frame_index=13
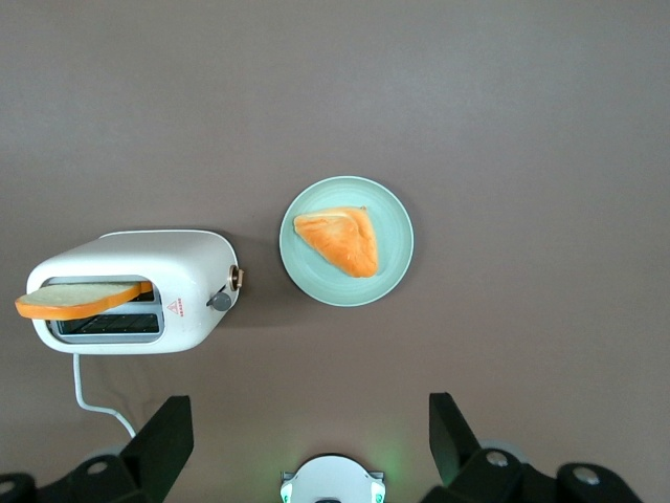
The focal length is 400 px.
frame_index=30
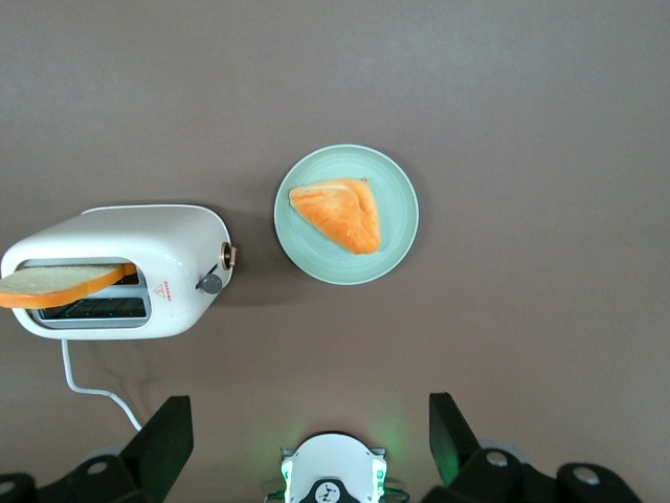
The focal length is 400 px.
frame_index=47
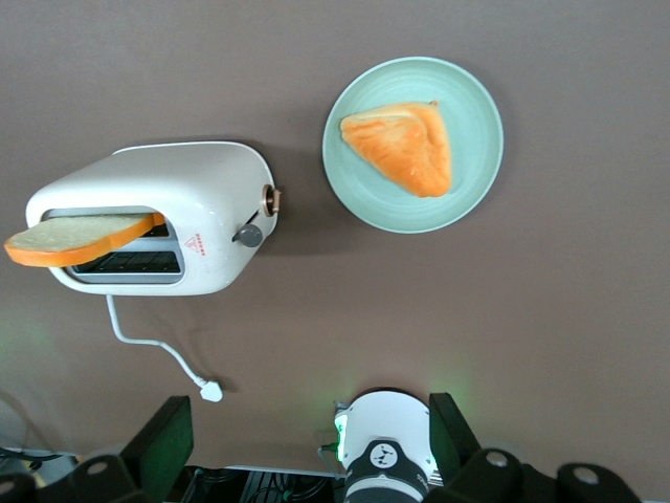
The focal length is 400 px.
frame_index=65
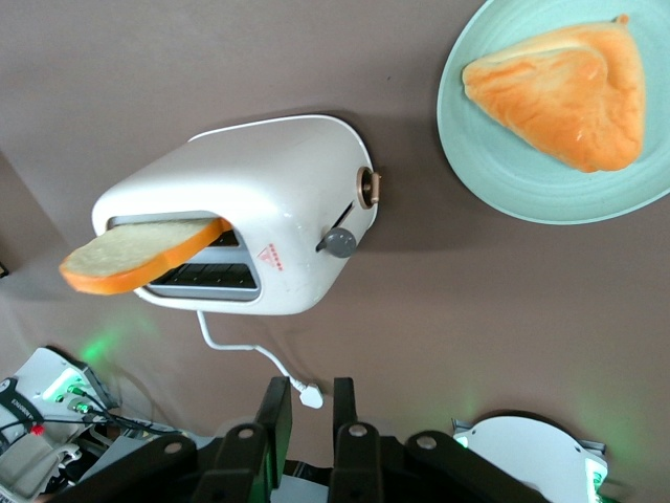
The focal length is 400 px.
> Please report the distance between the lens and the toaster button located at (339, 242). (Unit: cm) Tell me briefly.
Around 29.1 cm.
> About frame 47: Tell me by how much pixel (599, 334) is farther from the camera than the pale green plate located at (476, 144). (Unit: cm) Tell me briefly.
Looks like 10.4 cm.
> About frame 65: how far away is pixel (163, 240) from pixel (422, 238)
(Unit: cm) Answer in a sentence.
I get 25.7 cm.
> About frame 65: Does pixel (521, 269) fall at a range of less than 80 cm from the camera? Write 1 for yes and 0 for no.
1
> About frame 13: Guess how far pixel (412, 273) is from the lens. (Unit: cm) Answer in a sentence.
The depth is 63.3 cm.
